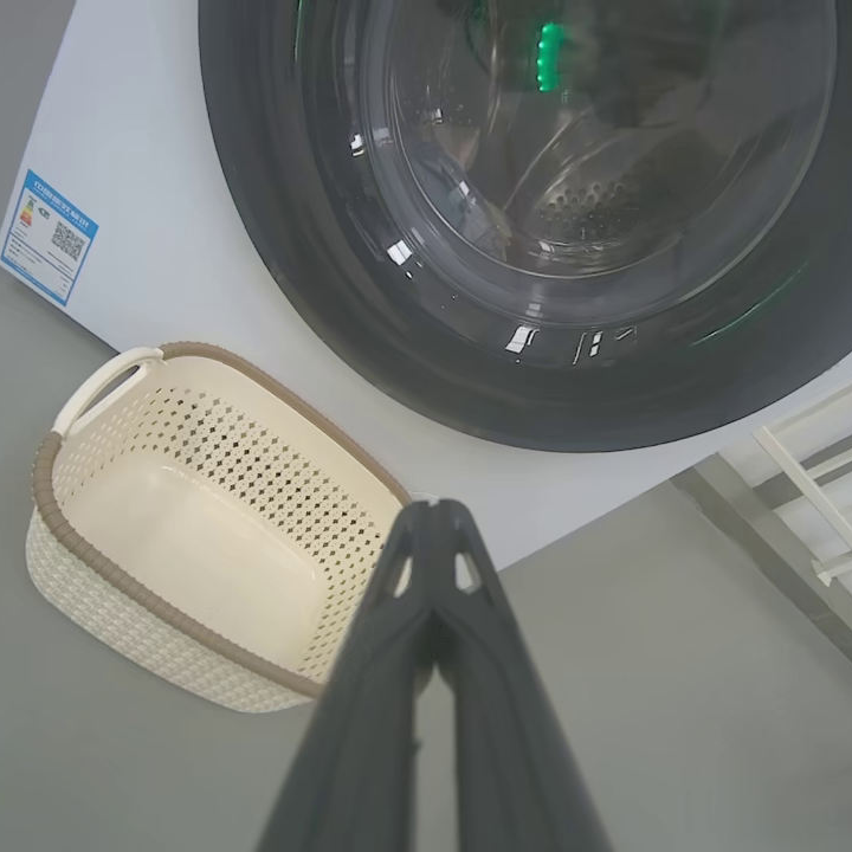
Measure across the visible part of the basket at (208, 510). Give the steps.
True span ~ 25.4 cm
Opposite edges: (134, 660), (274, 381)
Span in the image = sqrt((274 - 134)**2 + (660 - 381)**2) = 312 px
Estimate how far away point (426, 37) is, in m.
0.39
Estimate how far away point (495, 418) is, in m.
0.48
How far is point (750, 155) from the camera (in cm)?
37.7
